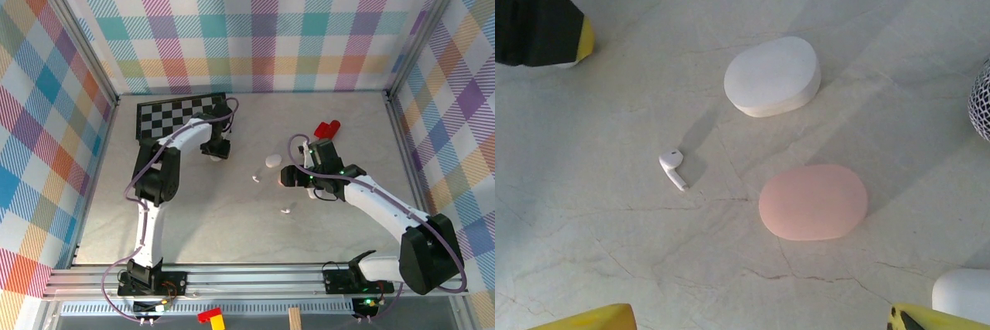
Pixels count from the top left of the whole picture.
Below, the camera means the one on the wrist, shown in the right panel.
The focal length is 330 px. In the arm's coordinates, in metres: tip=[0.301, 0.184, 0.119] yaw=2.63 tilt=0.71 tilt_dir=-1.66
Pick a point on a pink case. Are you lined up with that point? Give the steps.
Pink case: at (813, 201)
Spot straight below the gripper: (821, 287)
Offset right in the picture: about 0.002 m
Offset up in the picture: about 0.047 m
Picture right, in the arm's axes = (cos(yaw), sin(yaw)) = (cos(2.63), sin(2.63)) = (-0.872, 0.490)
Picture up, in the arm's axes = (-sin(yaw), cos(yaw)) = (-0.490, -0.872)
Move = offset right * picture right + offset up * picture up = 0.002 * (-0.872, 0.490) + 0.047 * (-0.490, -0.872) = (-0.025, -0.040) m
Goal = tip + move = (0.301, 0.184) + (-0.025, -0.040) = (0.276, 0.144) m
Distance to move = sqrt((-0.025)^2 + (-0.040)^2) = 0.047 m
Lined up (within 0.02 m)? 0.047 >= 0.02, so no
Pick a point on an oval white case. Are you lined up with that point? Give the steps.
Oval white case: at (772, 75)
Spot straight below the gripper: (821, 287)
Offset right in the picture: about -0.018 m
Offset up in the picture: about 0.123 m
Picture right, in the arm's axes = (cos(yaw), sin(yaw)) = (cos(2.63), sin(2.63)) = (-0.872, 0.490)
Picture up, in the arm's axes = (-sin(yaw), cos(yaw)) = (-0.490, -0.872)
Move = offset right * picture right + offset up * picture up = -0.018 * (-0.872, 0.490) + 0.123 * (-0.490, -0.872) = (-0.045, -0.116) m
Goal = tip + move = (0.301, 0.184) + (-0.045, -0.116) = (0.256, 0.068) m
Distance to move = sqrt((-0.045)^2 + (-0.116)^2) = 0.124 m
Lined up (within 0.02 m)? 0.124 >= 0.02, so no
